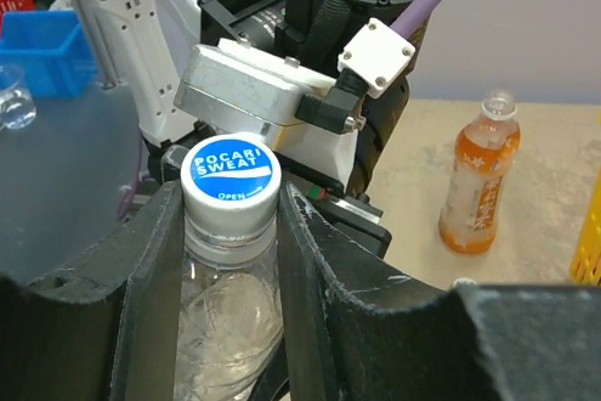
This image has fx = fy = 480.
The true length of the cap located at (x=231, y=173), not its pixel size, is 37 millimeters.
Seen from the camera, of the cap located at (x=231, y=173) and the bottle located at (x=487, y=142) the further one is the bottle.
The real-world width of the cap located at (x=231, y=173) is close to 25 millimeters.
